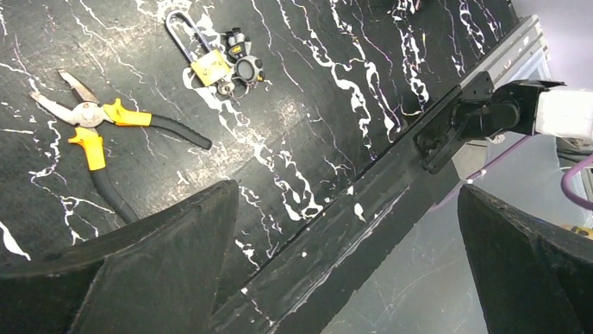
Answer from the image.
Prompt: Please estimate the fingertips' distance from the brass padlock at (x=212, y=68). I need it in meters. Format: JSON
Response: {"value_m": 0.274}

